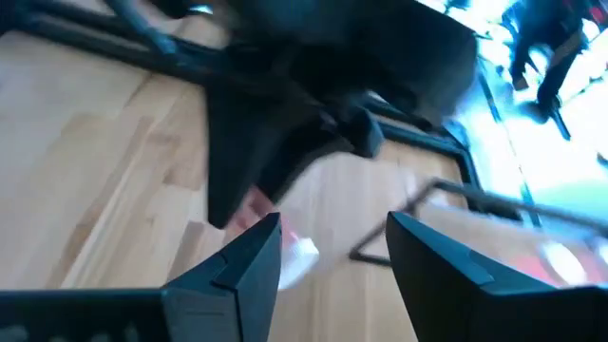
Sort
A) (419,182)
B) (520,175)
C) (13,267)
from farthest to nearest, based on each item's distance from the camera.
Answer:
(520,175) > (419,182) > (13,267)

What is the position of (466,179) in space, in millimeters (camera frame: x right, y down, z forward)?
(265, 14, 518)

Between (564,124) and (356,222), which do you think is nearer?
(356,222)

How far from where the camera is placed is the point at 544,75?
8.287 feet

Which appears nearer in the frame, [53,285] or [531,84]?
[53,285]

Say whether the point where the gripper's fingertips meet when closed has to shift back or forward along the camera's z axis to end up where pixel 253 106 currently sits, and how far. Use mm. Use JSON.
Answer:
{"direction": "forward", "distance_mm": 26}

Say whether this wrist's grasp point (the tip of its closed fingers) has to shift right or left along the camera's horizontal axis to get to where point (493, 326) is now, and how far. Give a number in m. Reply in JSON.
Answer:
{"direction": "right", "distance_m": 0.023}

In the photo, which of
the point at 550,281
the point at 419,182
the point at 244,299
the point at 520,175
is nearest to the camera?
the point at 244,299

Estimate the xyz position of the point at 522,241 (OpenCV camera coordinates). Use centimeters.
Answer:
(19.4, 6.5, 27.7)

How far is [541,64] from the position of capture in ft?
8.349

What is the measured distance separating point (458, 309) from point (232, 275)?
0.048m

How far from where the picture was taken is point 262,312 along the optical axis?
0.250ft

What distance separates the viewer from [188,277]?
0.201 ft

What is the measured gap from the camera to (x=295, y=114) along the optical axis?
143 millimetres

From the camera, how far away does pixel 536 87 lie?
2.630 metres

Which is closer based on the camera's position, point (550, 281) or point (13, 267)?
point (550, 281)

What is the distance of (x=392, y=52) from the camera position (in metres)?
0.117

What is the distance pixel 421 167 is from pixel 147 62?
455 millimetres

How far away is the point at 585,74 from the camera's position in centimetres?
253.7

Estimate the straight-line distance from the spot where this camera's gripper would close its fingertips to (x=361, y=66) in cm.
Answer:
6.4

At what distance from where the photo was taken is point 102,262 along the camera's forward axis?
30.0 centimetres

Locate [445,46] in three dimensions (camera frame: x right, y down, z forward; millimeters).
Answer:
(51, -47, 115)

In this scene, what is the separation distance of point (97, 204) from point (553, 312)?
38.9cm

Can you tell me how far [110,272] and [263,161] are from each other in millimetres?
256

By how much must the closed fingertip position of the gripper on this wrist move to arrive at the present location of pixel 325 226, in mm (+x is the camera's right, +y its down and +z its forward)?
(9, 54, 289)

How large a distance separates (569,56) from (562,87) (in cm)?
34.5

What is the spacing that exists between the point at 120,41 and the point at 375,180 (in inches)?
17.06
